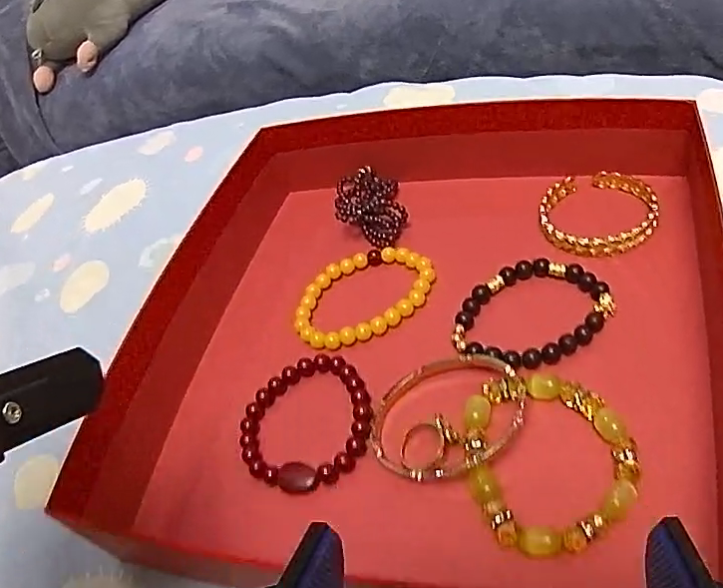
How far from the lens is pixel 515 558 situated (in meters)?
0.185

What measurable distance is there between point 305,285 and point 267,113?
0.754 ft

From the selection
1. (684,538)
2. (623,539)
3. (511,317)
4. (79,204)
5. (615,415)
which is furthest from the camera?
(79,204)

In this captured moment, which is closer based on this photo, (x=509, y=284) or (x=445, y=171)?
(x=509, y=284)

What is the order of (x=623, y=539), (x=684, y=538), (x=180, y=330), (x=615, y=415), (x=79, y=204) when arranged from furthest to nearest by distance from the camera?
(x=79, y=204)
(x=180, y=330)
(x=615, y=415)
(x=623, y=539)
(x=684, y=538)

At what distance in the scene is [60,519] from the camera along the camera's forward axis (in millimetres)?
203

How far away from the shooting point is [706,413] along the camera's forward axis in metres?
0.196

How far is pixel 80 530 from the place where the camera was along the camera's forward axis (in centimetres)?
20.6

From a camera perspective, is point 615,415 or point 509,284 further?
point 509,284

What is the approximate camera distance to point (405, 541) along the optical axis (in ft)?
0.667

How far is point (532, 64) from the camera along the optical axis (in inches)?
30.21

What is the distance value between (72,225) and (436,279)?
33.6 centimetres

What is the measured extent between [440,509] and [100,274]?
0.297 m

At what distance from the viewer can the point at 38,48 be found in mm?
1048

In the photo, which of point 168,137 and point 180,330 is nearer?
point 180,330

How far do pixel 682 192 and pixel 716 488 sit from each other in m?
0.165

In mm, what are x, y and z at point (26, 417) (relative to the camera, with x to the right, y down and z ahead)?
(-87, 27, 139)

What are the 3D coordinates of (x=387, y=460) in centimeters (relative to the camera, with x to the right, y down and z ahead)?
(0.9, 6.2, 22.7)

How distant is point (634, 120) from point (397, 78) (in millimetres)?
607

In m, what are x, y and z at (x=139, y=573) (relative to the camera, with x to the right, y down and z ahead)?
(-0.098, 0.110, 0.228)

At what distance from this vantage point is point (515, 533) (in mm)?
187

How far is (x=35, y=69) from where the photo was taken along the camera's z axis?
106.9cm

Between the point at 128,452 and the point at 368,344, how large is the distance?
11.7cm
